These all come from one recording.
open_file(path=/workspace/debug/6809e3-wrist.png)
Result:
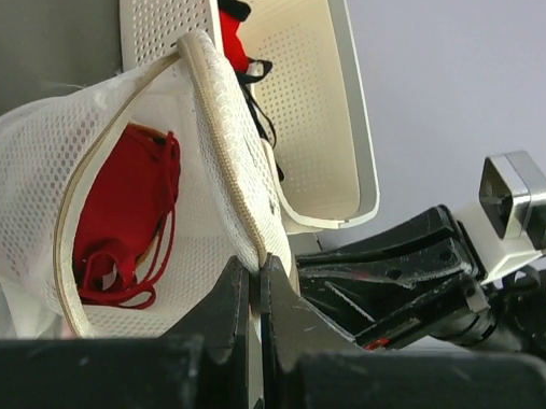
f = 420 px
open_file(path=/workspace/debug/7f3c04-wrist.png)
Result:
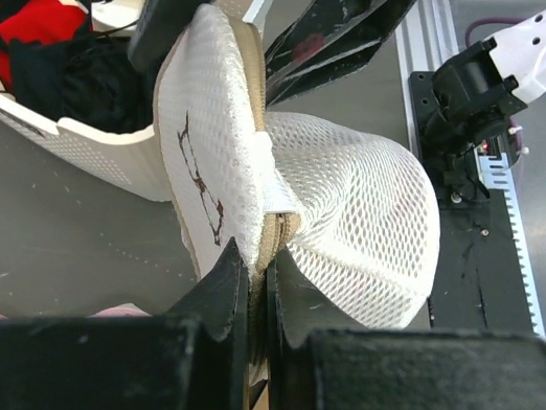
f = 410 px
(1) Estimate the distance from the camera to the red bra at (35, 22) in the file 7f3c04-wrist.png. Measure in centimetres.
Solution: Around 48.2 cm.
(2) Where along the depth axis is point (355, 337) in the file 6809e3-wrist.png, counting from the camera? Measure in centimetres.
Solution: Around 30.3 cm.
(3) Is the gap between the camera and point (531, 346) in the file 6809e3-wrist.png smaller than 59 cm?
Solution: Yep.
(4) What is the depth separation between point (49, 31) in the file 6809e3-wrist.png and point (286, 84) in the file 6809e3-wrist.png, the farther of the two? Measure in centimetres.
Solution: Around 23.6 cm.
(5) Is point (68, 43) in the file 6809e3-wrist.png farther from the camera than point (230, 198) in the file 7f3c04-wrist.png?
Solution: Yep.
